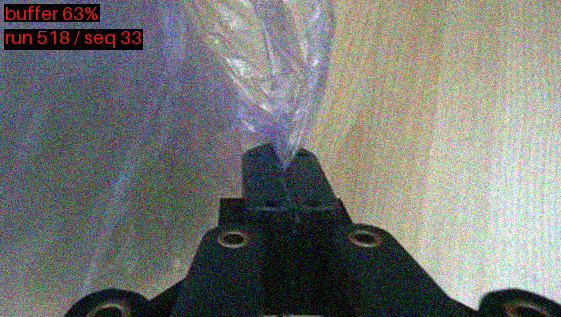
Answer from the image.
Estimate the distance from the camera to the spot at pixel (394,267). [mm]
69 mm
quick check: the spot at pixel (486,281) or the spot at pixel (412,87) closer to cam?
the spot at pixel (486,281)
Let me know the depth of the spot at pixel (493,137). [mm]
205 mm
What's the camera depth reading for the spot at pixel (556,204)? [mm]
184 mm
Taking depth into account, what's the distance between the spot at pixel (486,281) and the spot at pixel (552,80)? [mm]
112 mm
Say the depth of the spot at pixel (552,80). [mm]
213 mm
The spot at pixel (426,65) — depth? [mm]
235 mm
